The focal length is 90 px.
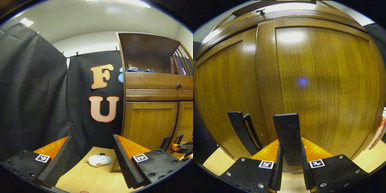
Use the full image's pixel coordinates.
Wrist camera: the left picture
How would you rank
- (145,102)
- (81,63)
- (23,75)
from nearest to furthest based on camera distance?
(145,102) < (23,75) < (81,63)

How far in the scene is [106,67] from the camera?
2.944 ft

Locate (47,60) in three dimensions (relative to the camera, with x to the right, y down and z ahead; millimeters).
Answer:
(-490, -422, 692)

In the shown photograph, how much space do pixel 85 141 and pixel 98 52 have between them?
4.323 ft

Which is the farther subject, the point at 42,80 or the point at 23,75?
the point at 42,80

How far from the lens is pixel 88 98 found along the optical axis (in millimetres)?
935

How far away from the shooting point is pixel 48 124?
678 mm

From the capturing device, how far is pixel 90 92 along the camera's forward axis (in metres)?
0.93

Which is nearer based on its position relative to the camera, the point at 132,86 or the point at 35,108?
the point at 132,86

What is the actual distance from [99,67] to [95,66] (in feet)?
0.18

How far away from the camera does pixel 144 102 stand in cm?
31.9

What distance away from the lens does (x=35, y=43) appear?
1.554 ft

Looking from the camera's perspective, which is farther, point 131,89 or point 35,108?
point 35,108

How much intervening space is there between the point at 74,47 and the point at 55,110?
3.897 ft

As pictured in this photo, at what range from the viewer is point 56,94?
841mm

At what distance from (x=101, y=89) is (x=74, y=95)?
318mm

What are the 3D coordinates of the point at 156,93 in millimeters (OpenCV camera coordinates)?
(257, -15, 305)

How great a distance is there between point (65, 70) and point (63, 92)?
0.36 meters

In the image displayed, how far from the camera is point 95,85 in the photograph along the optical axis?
92.0cm

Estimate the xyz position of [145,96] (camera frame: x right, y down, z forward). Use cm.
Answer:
(20.8, -0.3, 31.9)

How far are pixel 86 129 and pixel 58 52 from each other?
1.10m

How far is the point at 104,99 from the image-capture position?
0.87 meters

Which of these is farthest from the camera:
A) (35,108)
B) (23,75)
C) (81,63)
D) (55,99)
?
(81,63)
